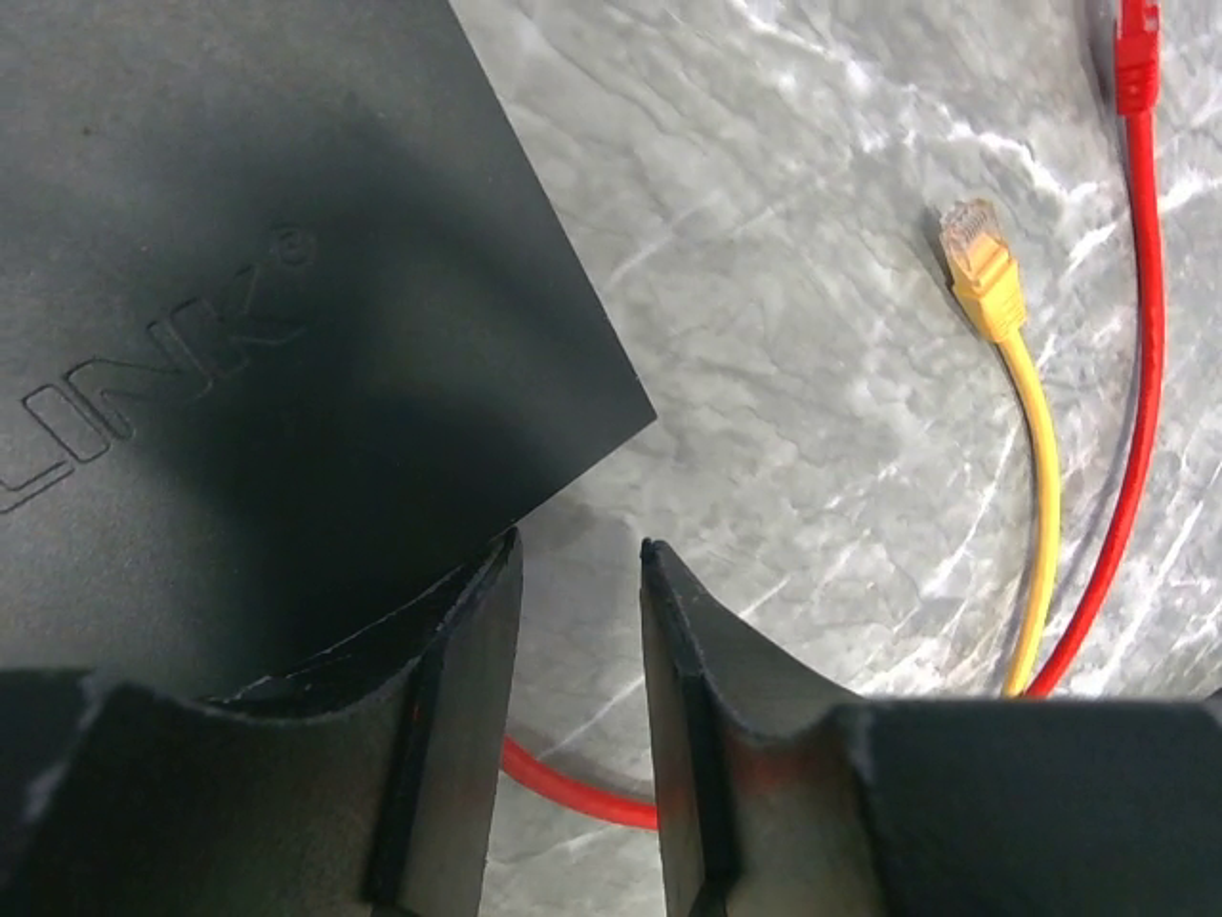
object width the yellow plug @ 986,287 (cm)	1.5
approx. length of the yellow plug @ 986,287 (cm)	3.6
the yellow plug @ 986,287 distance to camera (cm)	18.1
